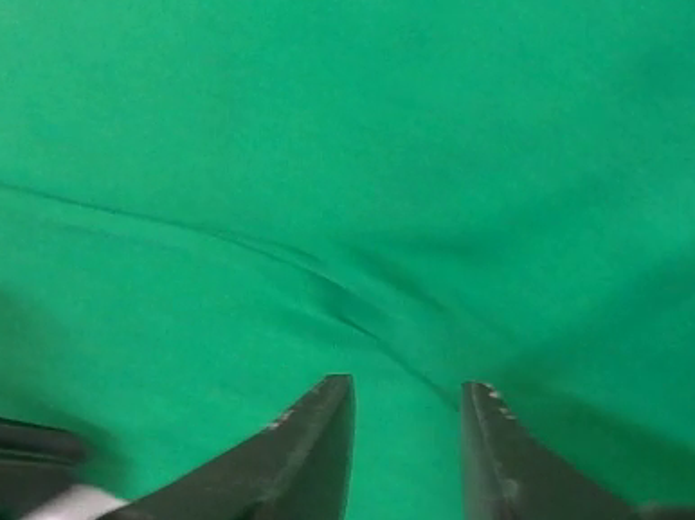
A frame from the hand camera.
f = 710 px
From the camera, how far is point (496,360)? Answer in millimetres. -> 184mm.
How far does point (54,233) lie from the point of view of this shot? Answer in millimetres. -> About 298mm.
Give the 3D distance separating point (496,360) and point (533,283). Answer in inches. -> It comes to 0.9in.
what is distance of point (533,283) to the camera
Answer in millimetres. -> I'd estimate 176mm.
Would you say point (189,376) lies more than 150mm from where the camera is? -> Yes.
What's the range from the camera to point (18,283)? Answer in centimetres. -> Estimated at 31.9cm.
